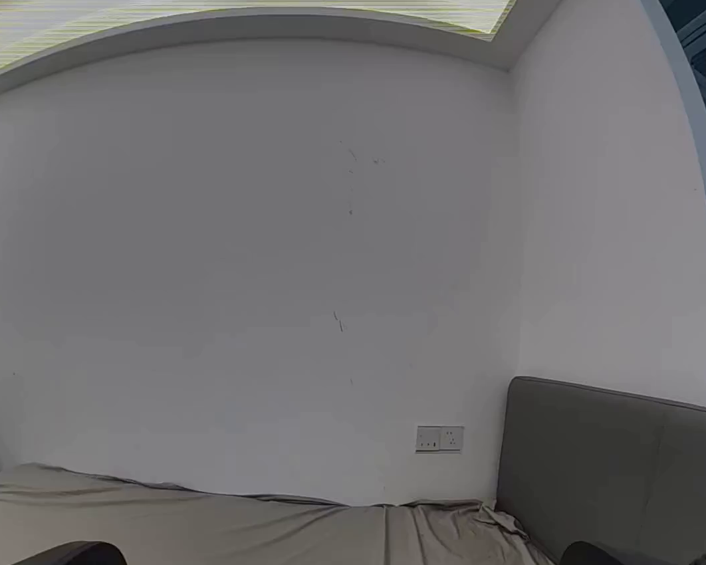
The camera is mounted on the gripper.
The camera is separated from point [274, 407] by 1.24 m.
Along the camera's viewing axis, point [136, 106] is 1.39 m out.
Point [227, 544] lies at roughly 0.83 m from the camera.
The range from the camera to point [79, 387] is 1.18 m.
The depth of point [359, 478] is 1.22 m.
